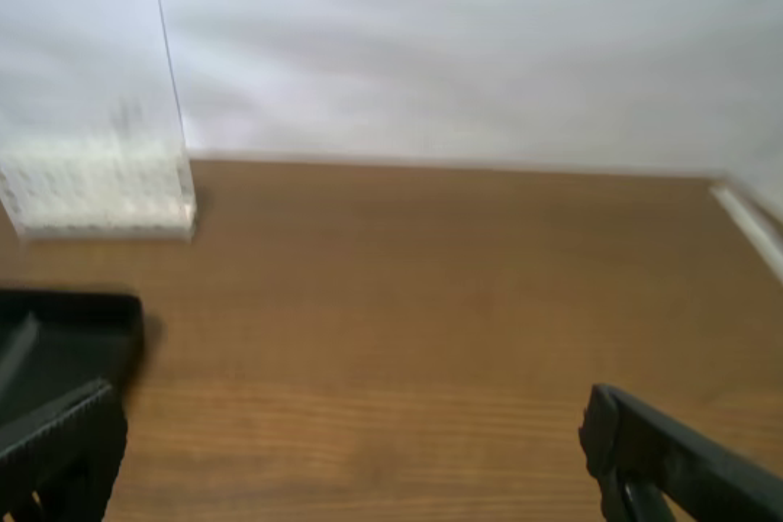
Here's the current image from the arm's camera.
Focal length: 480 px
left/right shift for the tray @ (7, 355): left: 27.1 cm
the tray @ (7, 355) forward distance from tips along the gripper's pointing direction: 21.1 cm
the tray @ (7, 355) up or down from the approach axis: down
